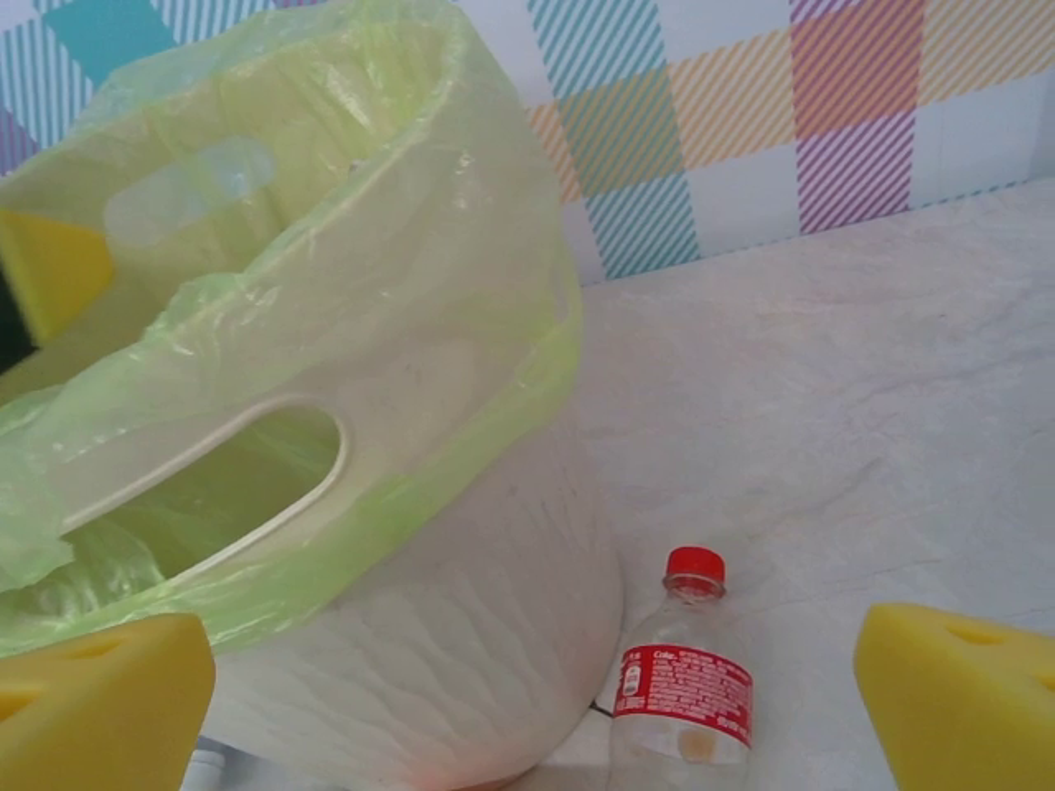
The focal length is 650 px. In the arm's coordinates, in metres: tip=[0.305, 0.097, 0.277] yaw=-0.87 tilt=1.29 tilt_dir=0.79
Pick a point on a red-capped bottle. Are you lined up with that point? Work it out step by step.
Red-capped bottle: at (688, 679)
Where the gripper would land if lowered straight down: below the image
Offset right in the image ≈ 0.008 m
Offset up in the image ≈ 0.079 m
Image right, in the arm's axes = (cos(yaw), sin(yaw)) = (cos(-0.87), sin(-0.87)) = (0.645, -0.764)
Image up, in the arm's axes = (-sin(yaw), cos(yaw)) = (0.764, 0.645)
Move = offset right * image right + offset up * image up = 0.008 * (0.645, -0.764) + 0.079 * (0.764, 0.645) = (0.066, 0.045) m
New position = tip + move = (0.305, 0.097) + (0.066, 0.045) = (0.371, 0.142) m
Length of the move = sqrt(0.066^2 + 0.045^2) = 0.080 m
Lined up (within 0.02 m)? 0.080 >= 0.02, so no
